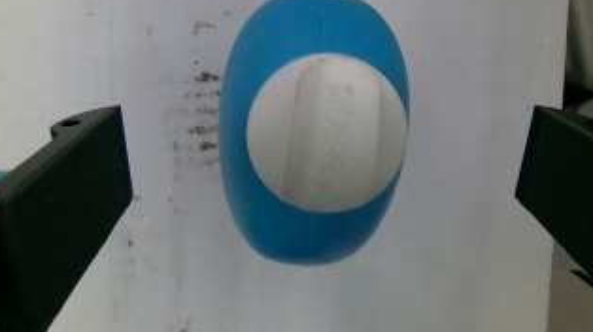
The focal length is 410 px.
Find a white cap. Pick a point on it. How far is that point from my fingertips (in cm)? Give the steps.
Where the fingertips would meet: pixel (323, 118), depth ≈ 11.2 cm
White cap: pixel (327, 117), depth ≈ 7.4 cm
Ahead = object depth − fingertip depth = 7.4 − 11.2 = -3.8 cm
Right of the fingertips ≈ -0.3 cm
Down from the fingertips ≈ -0.1 cm
Total distance = √(ahead² + right² + down²) = √((-3.8)² + (-0.3)² + (-0.1)²) = 3.8 cm
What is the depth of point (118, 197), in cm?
9.4
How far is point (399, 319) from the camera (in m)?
0.288
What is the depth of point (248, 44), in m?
0.107
